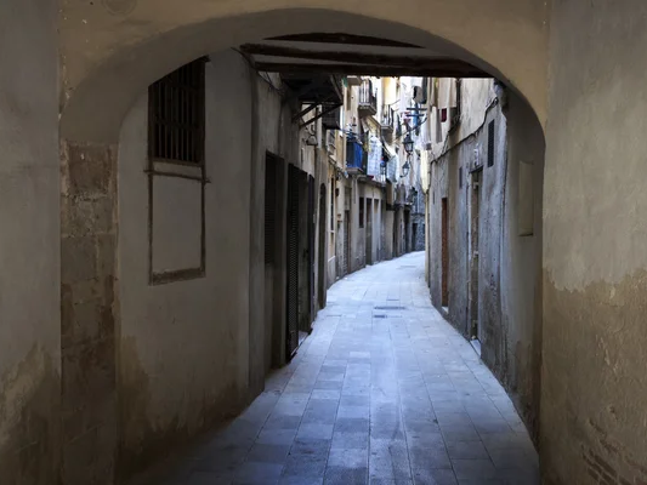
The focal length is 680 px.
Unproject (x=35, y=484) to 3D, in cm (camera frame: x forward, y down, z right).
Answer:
(343, 121, -143)

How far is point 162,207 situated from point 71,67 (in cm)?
146

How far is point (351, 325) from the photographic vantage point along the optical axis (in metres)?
12.3

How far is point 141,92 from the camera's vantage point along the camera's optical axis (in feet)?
14.2

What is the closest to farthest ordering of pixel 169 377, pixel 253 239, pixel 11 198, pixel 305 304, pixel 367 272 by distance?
pixel 11 198, pixel 169 377, pixel 253 239, pixel 305 304, pixel 367 272

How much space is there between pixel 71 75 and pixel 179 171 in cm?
157

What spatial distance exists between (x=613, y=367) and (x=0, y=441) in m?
2.74

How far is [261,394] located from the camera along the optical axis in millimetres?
7259

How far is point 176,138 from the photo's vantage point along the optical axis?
17.2 feet

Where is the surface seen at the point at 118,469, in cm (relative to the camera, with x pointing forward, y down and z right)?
(453, 150, -135)

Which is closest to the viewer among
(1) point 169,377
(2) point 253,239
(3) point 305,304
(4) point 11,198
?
(4) point 11,198

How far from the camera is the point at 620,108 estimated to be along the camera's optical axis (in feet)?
9.55

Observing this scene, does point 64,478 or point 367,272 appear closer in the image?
point 64,478

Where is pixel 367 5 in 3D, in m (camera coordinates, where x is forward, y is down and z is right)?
(3.79, -1.32, 0.24)

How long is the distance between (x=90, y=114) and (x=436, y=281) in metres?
12.1

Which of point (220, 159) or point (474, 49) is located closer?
point (474, 49)

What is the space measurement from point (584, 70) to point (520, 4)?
28.0 inches

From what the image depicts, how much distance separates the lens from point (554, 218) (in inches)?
148

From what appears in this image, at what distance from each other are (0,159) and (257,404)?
4.38 m

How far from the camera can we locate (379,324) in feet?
40.9

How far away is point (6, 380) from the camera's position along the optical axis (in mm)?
3127

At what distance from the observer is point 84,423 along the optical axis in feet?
13.3

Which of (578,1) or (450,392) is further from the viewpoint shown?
(450,392)
